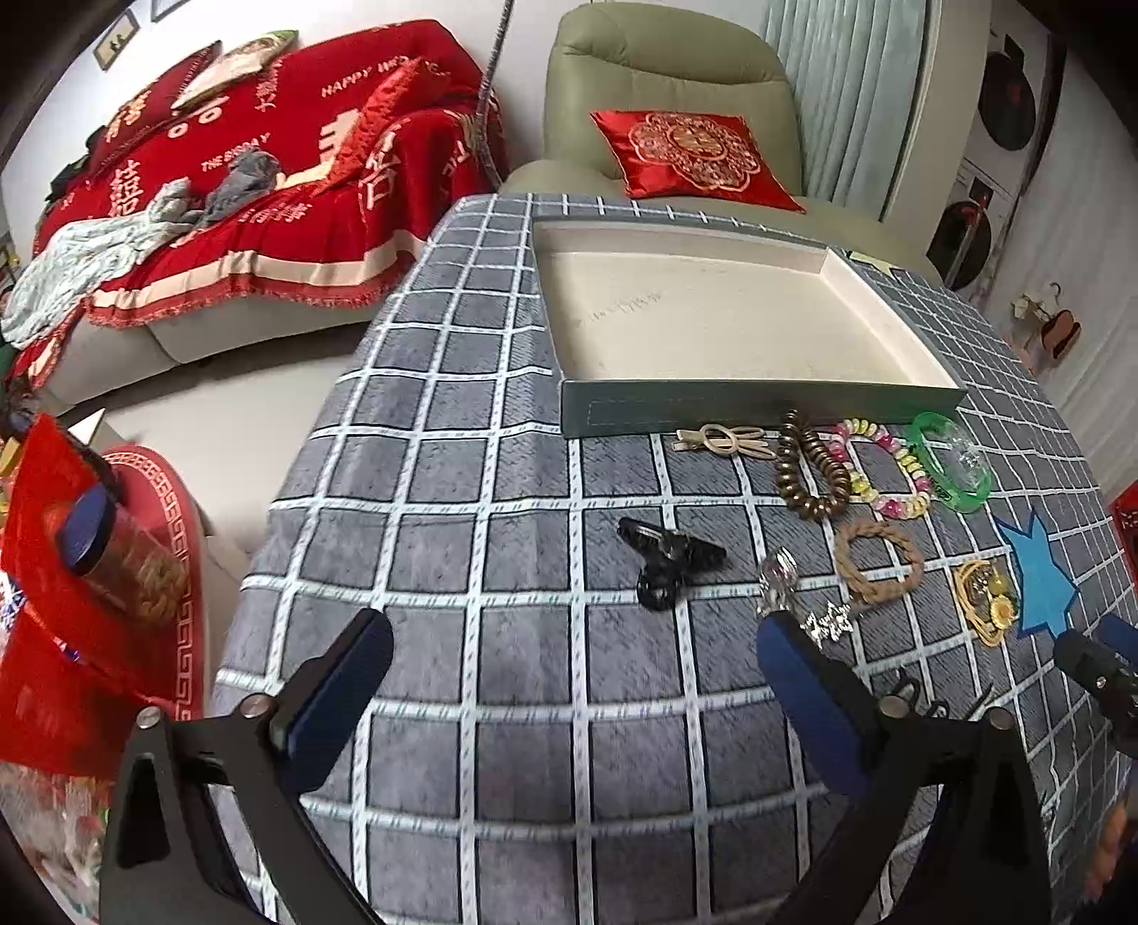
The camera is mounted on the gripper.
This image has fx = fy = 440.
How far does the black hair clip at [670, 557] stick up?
0.6 in
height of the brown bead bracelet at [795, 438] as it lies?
0.8 in
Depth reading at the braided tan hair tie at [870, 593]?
6.2 in
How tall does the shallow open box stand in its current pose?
1.3 in
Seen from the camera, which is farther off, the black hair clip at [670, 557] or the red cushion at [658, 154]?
the red cushion
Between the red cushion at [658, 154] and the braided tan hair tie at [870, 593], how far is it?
37.9 in
